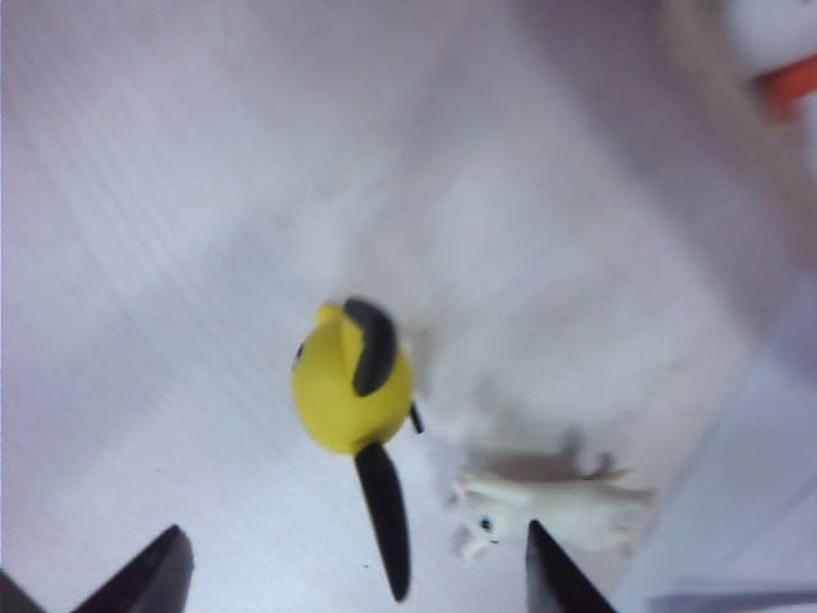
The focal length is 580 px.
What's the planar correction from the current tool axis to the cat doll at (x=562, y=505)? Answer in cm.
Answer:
5 centimetres to the right, 7 centimetres down
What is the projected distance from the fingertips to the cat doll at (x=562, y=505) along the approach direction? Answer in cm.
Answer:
6 centimetres
